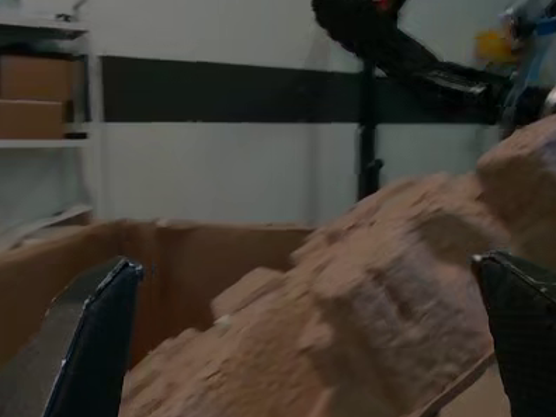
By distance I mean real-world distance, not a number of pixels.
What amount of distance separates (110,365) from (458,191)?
19.0cm

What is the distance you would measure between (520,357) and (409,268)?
116 millimetres

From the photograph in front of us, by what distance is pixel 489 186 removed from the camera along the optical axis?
0.236m

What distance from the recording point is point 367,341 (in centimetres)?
19.9

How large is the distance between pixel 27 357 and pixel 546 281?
0.079m

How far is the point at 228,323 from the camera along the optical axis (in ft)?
0.906

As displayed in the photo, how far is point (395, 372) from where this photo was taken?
0.196 meters

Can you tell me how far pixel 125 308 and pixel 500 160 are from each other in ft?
0.590

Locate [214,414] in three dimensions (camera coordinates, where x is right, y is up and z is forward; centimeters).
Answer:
(-2.4, -7.6, 21.0)

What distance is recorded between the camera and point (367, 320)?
0.197m

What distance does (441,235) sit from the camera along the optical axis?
0.749 feet

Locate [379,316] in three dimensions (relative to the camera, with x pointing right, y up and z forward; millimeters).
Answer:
(35, -37, 198)

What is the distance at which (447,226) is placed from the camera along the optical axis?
229 mm

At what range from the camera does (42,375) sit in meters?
0.071

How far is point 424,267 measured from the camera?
215 mm

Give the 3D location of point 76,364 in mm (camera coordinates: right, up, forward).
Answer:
(-27, -21, 75)
